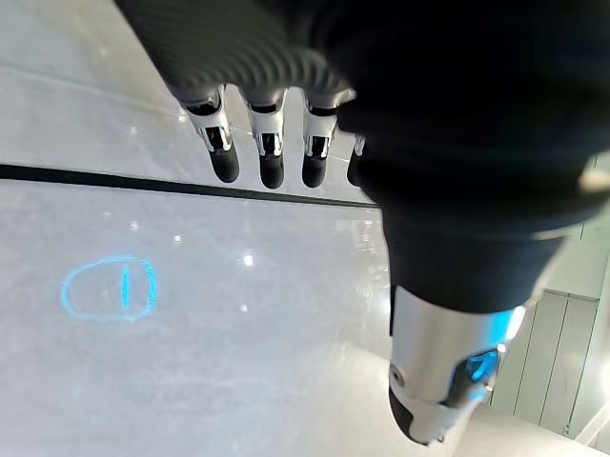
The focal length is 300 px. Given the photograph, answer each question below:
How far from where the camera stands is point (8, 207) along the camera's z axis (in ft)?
0.447

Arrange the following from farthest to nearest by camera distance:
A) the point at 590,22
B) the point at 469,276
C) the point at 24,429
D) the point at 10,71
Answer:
the point at 24,429, the point at 10,71, the point at 469,276, the point at 590,22

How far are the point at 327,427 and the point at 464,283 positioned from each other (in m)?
0.467

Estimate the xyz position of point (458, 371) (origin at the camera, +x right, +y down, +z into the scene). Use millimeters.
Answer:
(41, 35, 84)

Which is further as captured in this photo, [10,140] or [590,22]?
[10,140]

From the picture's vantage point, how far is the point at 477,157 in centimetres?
5.0

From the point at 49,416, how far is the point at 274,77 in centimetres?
21.5

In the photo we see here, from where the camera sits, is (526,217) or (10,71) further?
(10,71)

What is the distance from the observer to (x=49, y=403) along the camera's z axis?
16.5 centimetres

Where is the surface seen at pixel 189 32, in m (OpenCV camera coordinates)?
(-0.026, -0.046, 0.064)

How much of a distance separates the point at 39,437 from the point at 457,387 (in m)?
0.219

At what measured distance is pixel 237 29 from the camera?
0.204 ft

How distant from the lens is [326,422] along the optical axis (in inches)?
17.58

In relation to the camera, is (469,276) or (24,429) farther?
(24,429)

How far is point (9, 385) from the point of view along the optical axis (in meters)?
0.149

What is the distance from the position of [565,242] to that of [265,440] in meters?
0.364

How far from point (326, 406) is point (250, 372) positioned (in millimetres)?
199

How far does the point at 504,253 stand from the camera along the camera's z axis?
2.37 inches

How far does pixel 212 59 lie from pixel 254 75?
10 millimetres

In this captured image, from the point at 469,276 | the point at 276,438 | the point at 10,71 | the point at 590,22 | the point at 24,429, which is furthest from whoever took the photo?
the point at 276,438

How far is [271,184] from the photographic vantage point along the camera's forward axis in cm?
17.5

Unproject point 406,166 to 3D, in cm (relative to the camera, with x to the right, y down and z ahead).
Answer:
(1.9, -1.6, 6.0)

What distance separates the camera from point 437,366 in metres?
0.086
